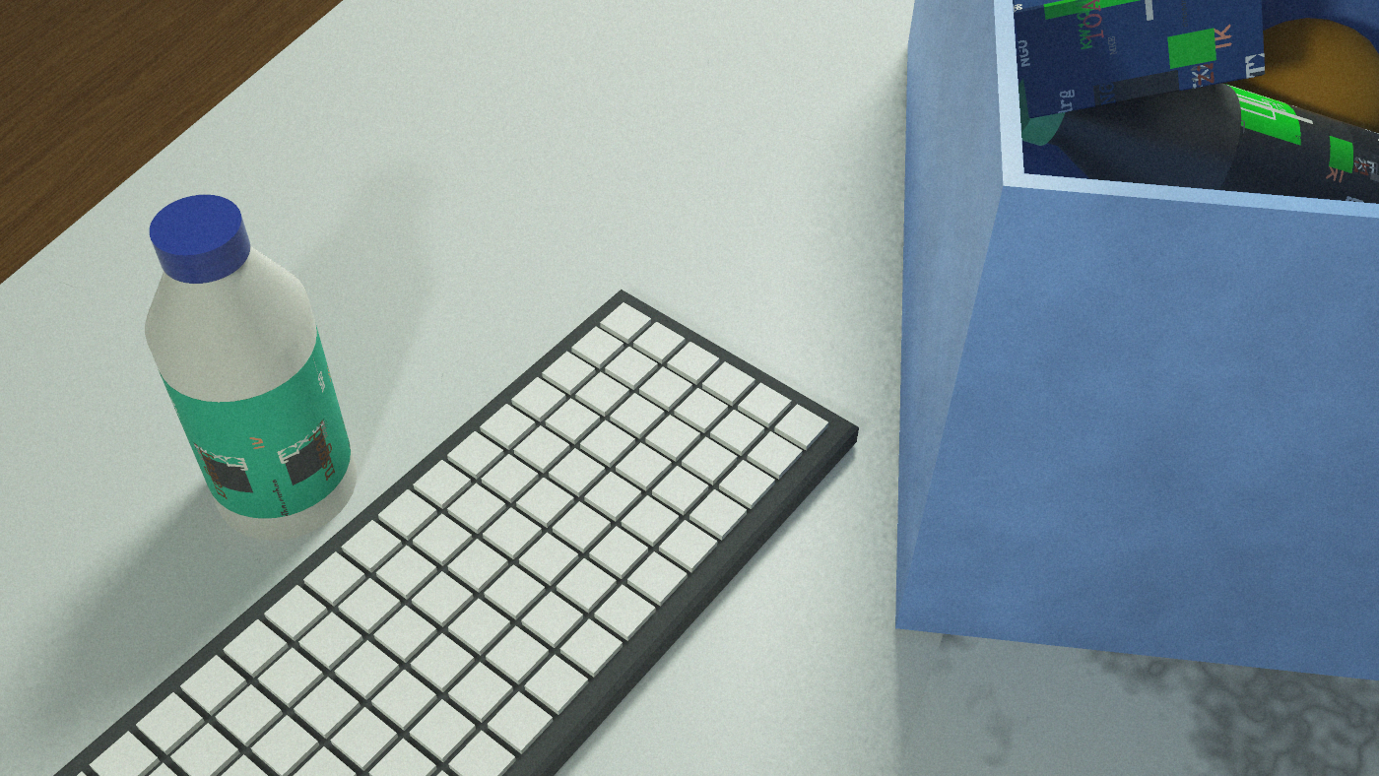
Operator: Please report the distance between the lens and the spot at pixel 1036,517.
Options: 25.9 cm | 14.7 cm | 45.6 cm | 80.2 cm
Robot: 45.6 cm
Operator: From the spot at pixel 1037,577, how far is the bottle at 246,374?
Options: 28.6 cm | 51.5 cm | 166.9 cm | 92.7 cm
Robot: 28.6 cm
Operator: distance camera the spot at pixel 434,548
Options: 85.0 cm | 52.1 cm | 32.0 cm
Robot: 52.1 cm
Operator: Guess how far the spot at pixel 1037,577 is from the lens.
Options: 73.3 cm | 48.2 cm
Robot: 48.2 cm
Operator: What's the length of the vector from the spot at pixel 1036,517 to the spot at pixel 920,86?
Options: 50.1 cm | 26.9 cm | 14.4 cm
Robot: 26.9 cm
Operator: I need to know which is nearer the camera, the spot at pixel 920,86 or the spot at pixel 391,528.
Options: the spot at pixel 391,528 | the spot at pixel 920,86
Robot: the spot at pixel 391,528
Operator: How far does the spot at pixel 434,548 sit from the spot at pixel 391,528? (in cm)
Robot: 2.2 cm
